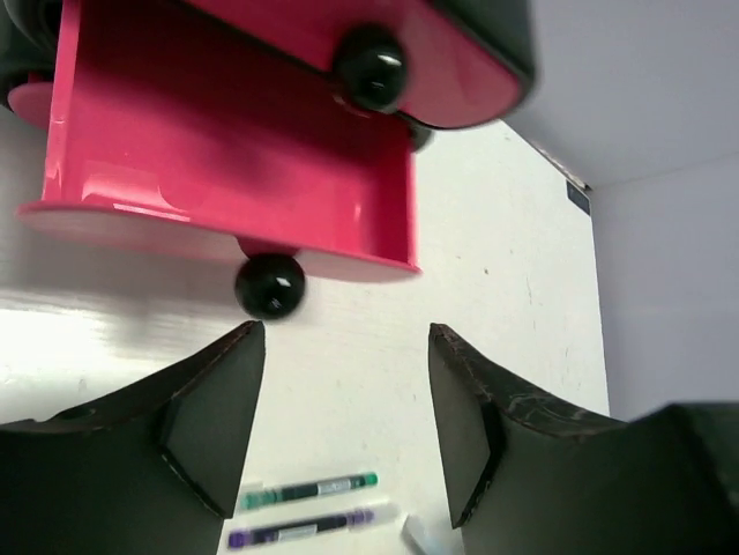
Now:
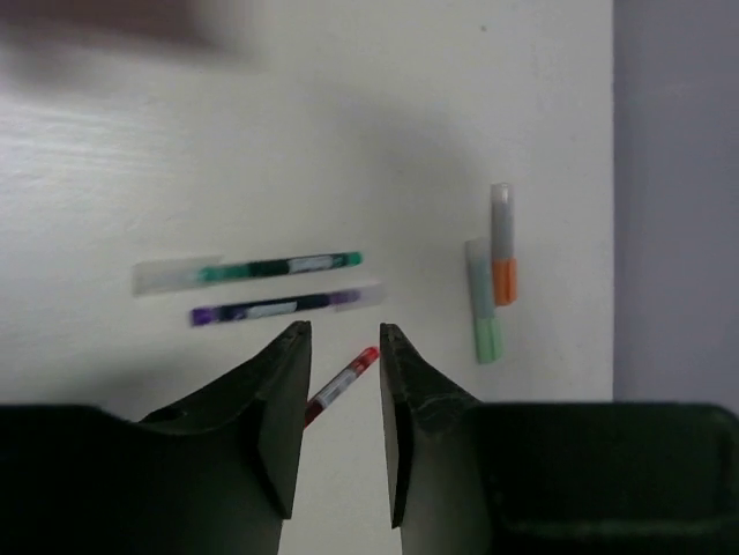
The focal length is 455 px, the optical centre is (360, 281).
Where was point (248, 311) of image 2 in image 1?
[277, 534]
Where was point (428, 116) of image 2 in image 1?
hidden
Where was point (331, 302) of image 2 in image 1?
[348, 522]
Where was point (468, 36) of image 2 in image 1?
[473, 279]
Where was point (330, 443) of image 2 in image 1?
out of view
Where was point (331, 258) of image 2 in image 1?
[352, 480]
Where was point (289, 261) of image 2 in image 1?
[318, 484]
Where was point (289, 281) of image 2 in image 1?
[315, 504]
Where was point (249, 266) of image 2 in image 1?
[283, 490]
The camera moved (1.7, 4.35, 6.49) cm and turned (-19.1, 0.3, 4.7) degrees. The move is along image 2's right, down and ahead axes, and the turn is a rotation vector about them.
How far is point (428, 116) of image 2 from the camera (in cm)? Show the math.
In image 1: hidden, so can't triangulate
Depth ≈ 36.1 cm
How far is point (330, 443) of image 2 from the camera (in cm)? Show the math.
In image 1: out of view, so can't triangulate
Depth ≈ 29.9 cm
